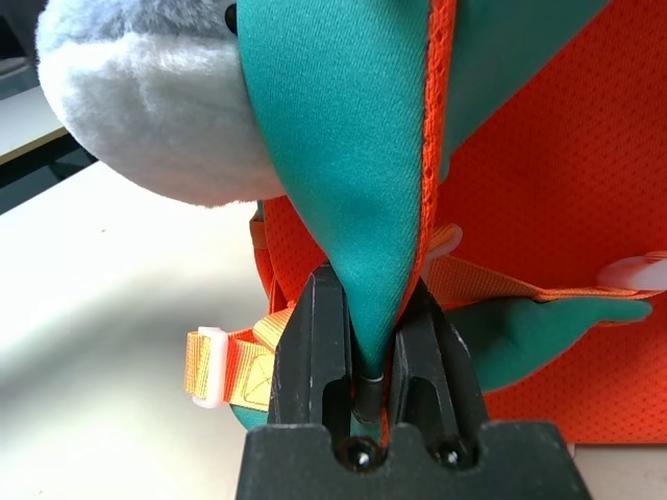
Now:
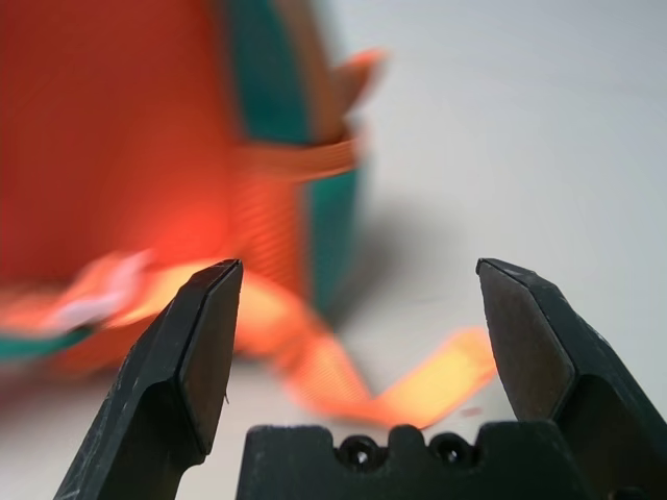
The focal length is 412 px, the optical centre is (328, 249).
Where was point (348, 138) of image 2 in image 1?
out of view
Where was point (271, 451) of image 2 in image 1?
on the gripper
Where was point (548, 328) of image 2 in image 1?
on the gripper
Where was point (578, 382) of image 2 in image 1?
on the gripper
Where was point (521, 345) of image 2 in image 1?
on the gripper
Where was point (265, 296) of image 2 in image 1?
out of view
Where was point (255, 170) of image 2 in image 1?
out of view
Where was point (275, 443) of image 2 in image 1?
on the gripper
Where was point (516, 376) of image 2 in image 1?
on the gripper
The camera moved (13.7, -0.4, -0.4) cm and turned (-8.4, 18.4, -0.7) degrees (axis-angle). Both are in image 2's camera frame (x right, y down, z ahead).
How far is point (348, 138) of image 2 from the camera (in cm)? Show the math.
Same point in image 1: out of view, so can't triangulate
Estimated depth: about 17.8 cm
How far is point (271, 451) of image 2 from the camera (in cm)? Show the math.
Same point in image 1: it moves with the camera, so can't triangulate
Estimated depth: about 6.2 cm
